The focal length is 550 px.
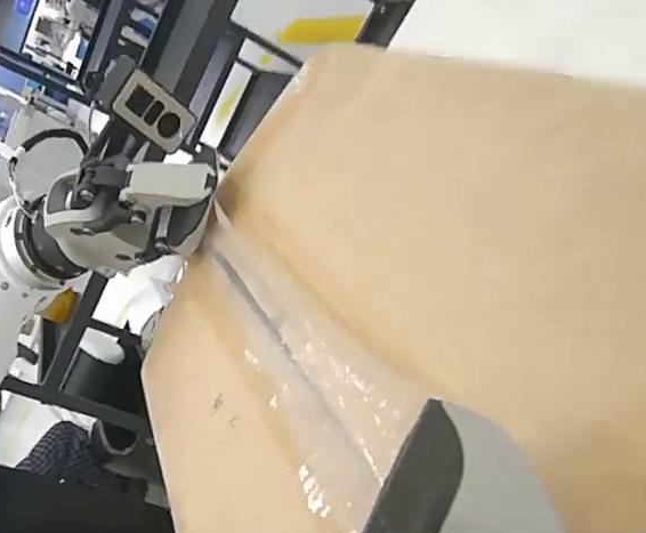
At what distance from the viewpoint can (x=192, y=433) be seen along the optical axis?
0.950ft

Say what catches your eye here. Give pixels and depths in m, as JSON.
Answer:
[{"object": "box", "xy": [525, 237], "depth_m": 0.181}]

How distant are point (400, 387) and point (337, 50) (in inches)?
8.19

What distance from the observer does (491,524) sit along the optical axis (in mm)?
81

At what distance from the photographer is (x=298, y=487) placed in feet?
0.683

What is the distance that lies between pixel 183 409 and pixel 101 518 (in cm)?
75.9

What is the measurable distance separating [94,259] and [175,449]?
143 millimetres

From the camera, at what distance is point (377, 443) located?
0.184m

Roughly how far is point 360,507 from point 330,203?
0.140m

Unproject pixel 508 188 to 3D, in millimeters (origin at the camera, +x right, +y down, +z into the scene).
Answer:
(55, -20, 194)

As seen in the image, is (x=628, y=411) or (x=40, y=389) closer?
(x=628, y=411)

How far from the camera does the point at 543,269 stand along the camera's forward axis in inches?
6.74

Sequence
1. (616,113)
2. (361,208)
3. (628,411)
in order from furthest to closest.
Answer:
(361,208)
(616,113)
(628,411)

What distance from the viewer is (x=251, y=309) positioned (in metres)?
0.287

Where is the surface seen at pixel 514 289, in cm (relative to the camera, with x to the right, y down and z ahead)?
(5.3, 0.9, 17.5)

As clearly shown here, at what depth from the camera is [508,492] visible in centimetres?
8.5

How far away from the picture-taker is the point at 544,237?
0.575ft

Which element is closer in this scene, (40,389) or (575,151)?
(575,151)
